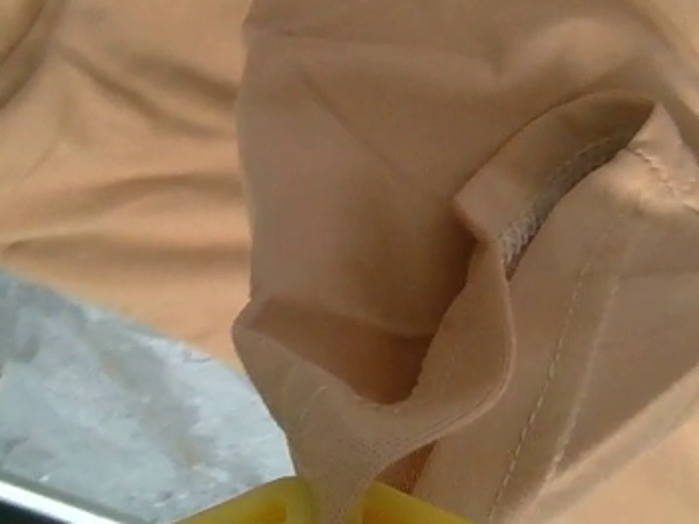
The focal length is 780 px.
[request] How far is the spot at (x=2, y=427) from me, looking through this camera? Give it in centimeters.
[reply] 24.6 cm
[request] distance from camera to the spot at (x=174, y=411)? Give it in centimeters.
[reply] 25.1 cm
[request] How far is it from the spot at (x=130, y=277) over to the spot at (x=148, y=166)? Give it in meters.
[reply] 0.036 m
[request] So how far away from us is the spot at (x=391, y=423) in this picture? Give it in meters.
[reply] 0.085 m
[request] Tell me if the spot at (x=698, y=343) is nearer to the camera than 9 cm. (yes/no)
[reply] no
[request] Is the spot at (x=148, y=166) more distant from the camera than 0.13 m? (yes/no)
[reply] yes
